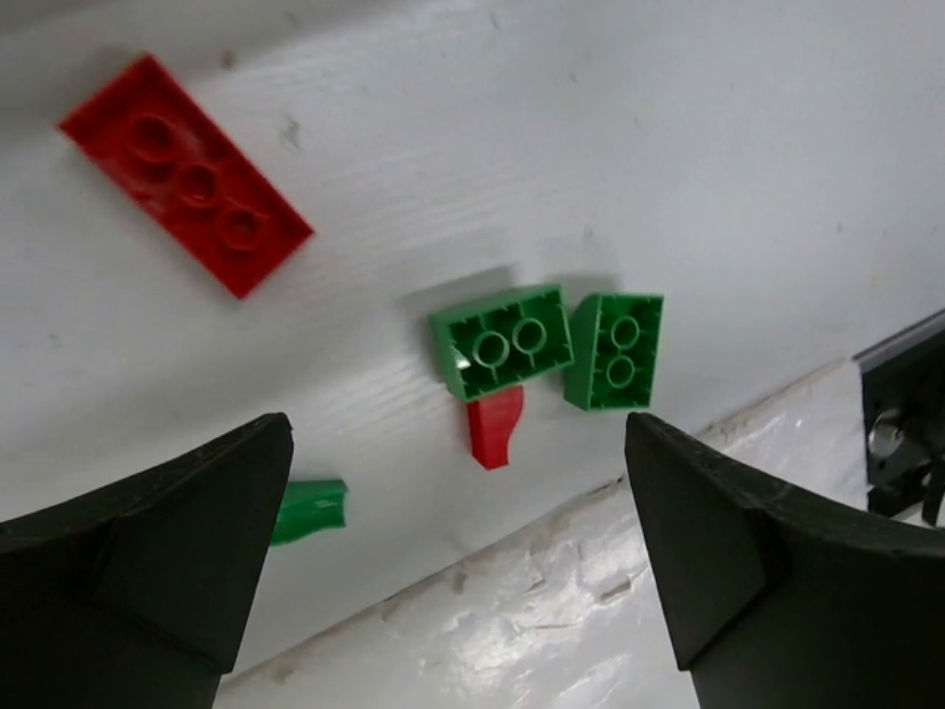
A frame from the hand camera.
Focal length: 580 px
**Question:** Suppose the small red lego near (139,129) stays put and the green brick near (507,338) gets nudged toward it. Seen from the camera, does the green brick near (507,338) slide left or right?
**Answer:** Left.

**Question:** If you trim the photo inward from its right edge, which gets cut off first, the green brick near (507,338) or the small red lego near (139,129)?
**Answer:** The green brick.

